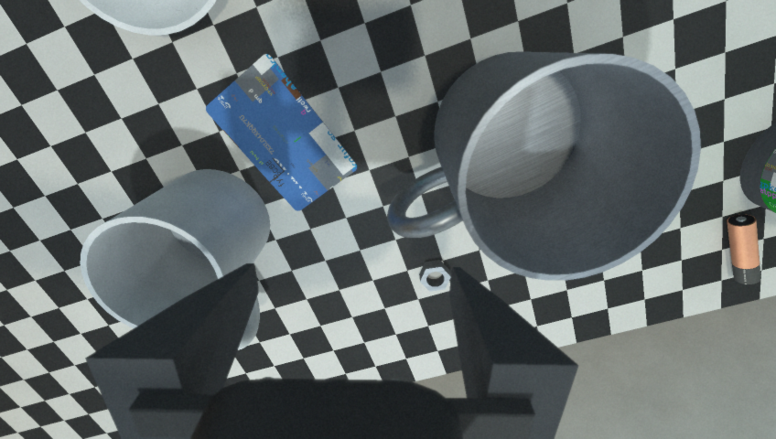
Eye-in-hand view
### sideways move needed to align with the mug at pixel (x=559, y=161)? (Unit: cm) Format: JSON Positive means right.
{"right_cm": 12.4}

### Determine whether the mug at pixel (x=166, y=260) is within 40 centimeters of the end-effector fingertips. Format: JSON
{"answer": true}

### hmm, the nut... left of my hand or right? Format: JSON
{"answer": "right"}

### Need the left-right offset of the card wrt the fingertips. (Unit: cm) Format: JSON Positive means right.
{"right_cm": -5.1}

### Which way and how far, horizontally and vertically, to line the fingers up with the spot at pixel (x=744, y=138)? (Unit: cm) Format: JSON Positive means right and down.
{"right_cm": 23.8, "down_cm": -4.3}

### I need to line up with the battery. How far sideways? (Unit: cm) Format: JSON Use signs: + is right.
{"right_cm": 25.4}

